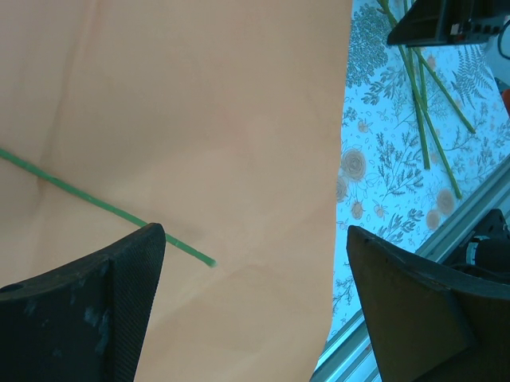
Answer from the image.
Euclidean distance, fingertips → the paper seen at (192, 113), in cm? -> Around 18.1 cm to the paper seen at (192, 113).
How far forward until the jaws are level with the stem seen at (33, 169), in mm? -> The stem seen at (33, 169) is 80 mm ahead.
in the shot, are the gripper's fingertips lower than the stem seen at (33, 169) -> Yes.
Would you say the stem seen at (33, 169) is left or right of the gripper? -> From what I can see, left.
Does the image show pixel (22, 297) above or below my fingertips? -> Pixel (22, 297) appears below the fingertips in the image.
